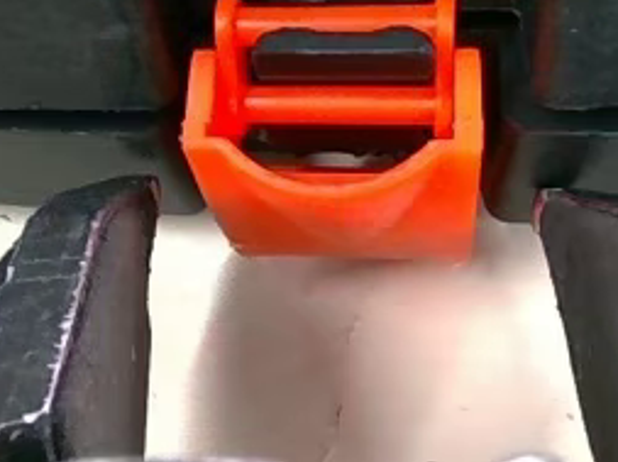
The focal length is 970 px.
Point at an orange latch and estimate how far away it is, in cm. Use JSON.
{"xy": [406, 211], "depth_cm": 9.8}
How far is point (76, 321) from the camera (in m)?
0.070
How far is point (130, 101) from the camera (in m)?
0.095
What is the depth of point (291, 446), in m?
0.110
